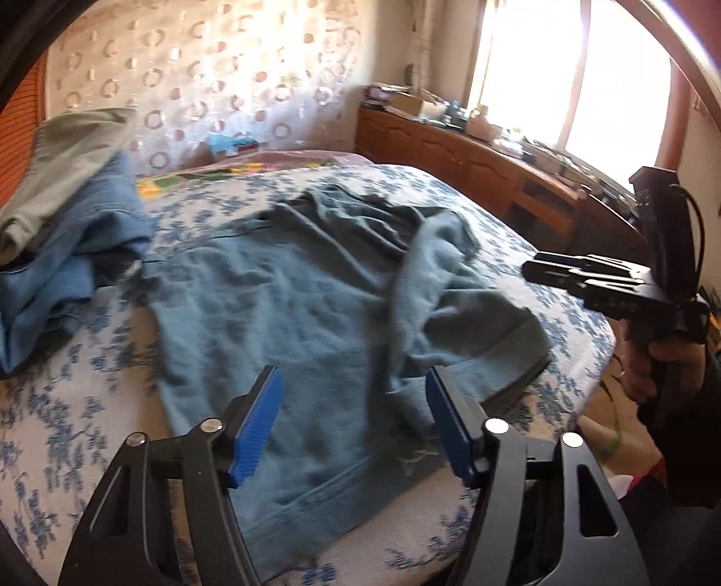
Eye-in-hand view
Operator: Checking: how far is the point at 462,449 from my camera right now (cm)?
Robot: around 6.8 centimetres
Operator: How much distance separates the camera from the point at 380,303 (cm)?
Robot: around 19.8 centimetres
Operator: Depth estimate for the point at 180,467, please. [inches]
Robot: around 2.3 inches
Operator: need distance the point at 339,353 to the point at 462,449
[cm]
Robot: around 10.6 centimetres
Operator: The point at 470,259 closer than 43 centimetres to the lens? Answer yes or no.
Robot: yes
